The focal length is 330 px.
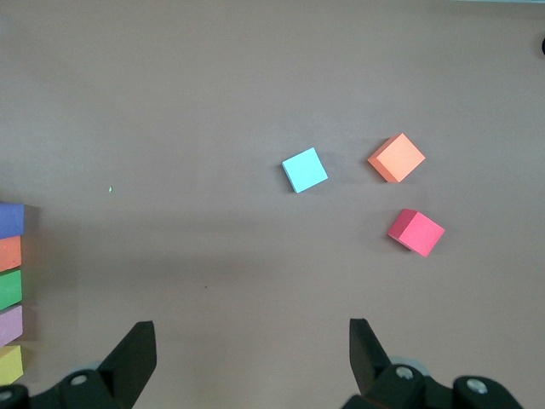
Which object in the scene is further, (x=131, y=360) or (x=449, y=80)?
(x=449, y=80)

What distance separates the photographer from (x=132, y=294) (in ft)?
2.11

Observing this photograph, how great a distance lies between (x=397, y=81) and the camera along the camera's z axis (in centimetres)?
61.4

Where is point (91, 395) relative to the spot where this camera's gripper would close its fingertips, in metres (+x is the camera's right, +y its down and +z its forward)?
(-0.043, -0.004, -0.068)

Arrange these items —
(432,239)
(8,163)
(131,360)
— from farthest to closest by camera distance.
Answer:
(8,163) > (432,239) > (131,360)

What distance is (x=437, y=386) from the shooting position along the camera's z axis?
0.11 metres

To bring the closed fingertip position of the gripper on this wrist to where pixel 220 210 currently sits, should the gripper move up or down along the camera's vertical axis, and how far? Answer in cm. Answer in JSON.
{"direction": "up", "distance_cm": 5.0}

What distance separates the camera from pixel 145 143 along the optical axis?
2.033 feet

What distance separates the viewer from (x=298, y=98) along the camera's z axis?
2.018ft

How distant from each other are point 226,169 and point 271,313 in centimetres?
29.6

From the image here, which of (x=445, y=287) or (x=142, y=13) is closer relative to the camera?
(x=142, y=13)

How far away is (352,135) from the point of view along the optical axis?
62.2 centimetres

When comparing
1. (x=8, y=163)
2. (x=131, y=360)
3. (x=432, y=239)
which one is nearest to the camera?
(x=131, y=360)

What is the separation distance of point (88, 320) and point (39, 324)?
3.80 inches

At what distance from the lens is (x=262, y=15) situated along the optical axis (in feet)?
1.97

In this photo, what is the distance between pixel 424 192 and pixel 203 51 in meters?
0.49

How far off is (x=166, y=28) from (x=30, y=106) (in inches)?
11.63

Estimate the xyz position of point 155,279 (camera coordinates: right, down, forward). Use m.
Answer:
(-0.233, 0.143, 0.642)

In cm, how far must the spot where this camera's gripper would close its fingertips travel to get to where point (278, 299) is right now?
49.9

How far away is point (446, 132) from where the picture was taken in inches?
24.48

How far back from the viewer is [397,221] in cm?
62.7

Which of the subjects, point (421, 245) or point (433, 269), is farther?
point (433, 269)

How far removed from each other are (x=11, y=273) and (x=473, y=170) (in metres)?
0.90

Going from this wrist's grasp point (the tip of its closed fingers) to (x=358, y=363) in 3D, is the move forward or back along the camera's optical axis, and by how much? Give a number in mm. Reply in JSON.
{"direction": "back", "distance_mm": 27}

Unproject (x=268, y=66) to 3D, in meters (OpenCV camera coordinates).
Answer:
(-0.011, -0.259, 0.610)

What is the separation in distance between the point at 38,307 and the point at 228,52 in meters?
0.62

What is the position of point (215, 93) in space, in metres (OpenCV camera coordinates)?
(-0.109, -0.210, 0.613)
